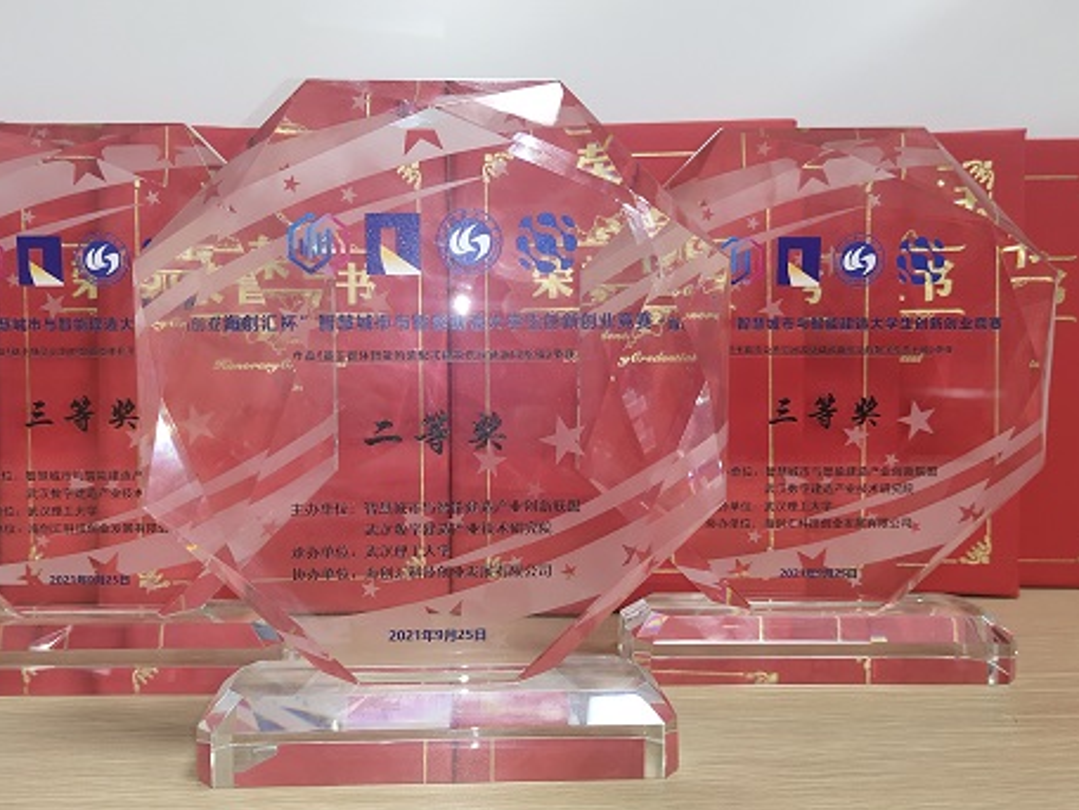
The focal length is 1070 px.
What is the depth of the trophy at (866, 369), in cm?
43.7
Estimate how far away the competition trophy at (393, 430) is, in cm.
35.0
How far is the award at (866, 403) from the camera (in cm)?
43.7
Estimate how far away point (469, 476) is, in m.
0.324
